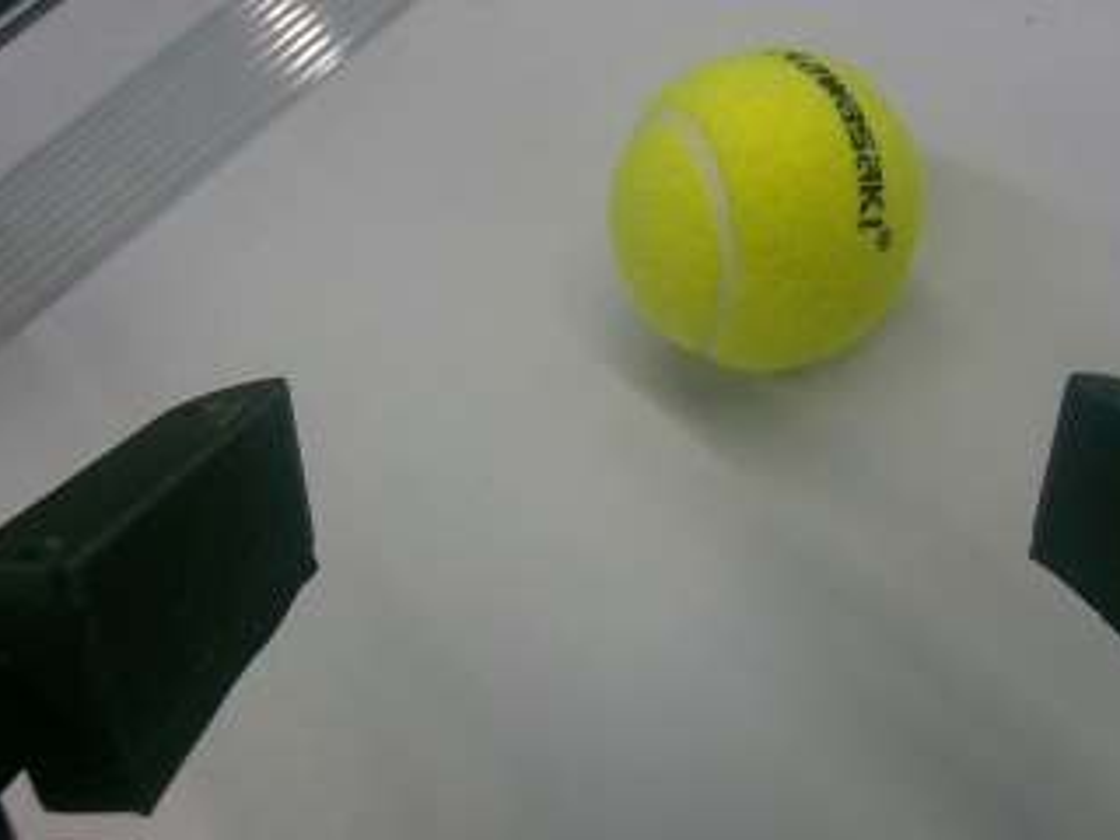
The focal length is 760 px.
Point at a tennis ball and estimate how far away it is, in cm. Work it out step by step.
Pixel: (764, 194)
Opposite edges: (766, 50), (766, 369)
Apparent size = 369 - 50 = 319 px
Physical size ~ 6.2 cm
Distance = focal length * physical size / apparent size = 760 * 6.2 / 319 = 14.8 cm
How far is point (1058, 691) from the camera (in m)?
0.142
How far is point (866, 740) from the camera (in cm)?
14.7
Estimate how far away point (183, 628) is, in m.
0.067
